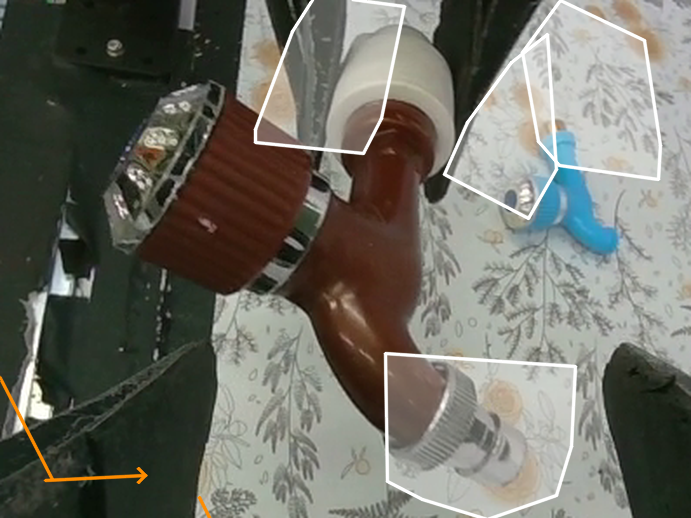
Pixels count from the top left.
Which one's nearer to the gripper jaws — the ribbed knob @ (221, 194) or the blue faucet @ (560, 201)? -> the ribbed knob
